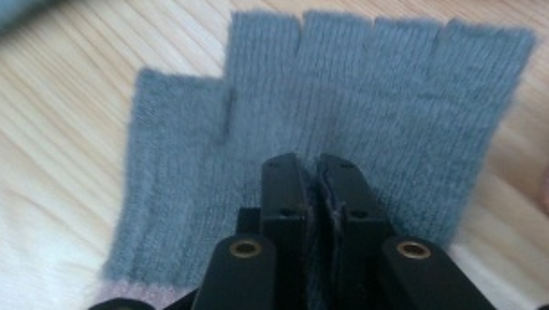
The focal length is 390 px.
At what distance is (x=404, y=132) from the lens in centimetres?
9.8

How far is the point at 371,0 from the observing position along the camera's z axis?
154 mm

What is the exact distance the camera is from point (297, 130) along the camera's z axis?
0.099m

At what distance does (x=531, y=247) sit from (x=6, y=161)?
16.6 centimetres

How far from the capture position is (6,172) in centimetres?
12.3

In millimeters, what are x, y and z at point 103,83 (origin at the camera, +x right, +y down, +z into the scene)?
(-60, -25, 137)

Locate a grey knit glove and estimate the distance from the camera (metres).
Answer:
(355,101), 0.102 metres

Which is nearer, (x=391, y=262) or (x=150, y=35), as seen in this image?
(x=391, y=262)

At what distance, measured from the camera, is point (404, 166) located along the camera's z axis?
0.314 feet

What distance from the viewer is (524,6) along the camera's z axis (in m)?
0.154

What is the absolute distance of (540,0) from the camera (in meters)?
0.156

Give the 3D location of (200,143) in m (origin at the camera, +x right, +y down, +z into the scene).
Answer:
(-0.019, -0.003, 0.101)

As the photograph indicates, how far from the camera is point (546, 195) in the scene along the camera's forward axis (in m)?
0.111

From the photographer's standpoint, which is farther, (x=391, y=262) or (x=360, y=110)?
(x=360, y=110)

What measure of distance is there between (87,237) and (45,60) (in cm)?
6.9

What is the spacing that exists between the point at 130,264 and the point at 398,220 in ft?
0.248

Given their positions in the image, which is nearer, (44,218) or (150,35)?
(44,218)
